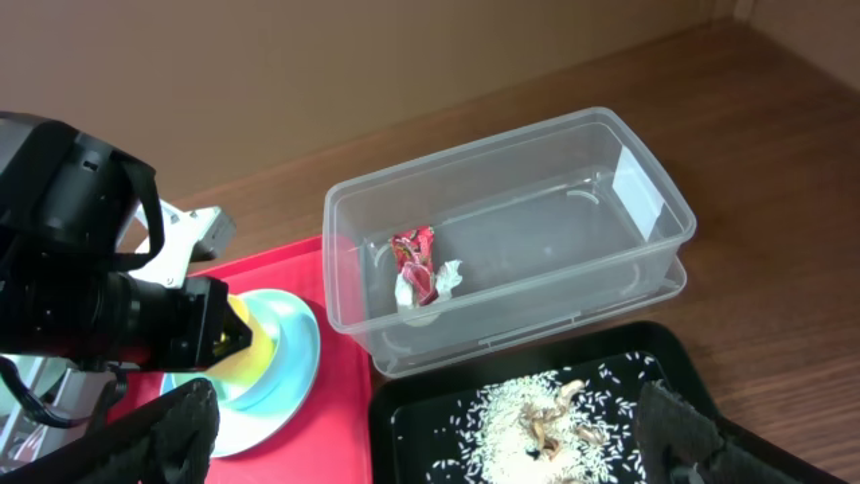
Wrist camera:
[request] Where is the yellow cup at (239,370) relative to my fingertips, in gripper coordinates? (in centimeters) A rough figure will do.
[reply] 17 centimeters to the left, then 20 centimeters down, then 24 centimeters forward
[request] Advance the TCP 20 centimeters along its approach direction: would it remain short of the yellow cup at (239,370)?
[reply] Yep
